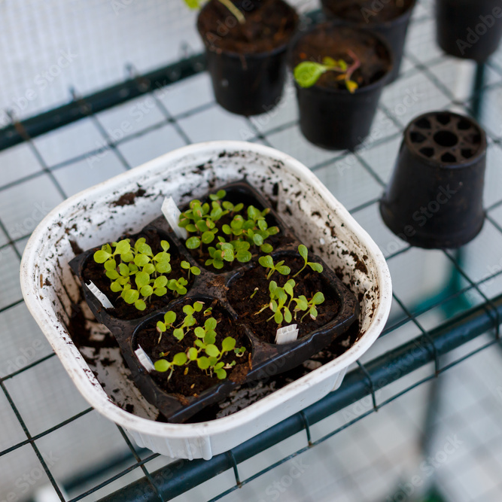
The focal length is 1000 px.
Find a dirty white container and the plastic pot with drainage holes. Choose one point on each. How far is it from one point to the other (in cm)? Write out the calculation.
Dirty white container: at (144, 207), depth ≈ 59.6 cm
Plastic pot with drainage holes: at (437, 181), depth ≈ 60.5 cm
Offset across the image ≈ 17.7 cm
Depth offset = 60.5 - 59.6 = 0.9 cm
Total distance = √(offset across the image² + depth offset²) = √(17.7² + 0.9²) = 17.7 cm
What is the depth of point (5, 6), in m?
0.74
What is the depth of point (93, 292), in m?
0.54
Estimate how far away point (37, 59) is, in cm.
79.2
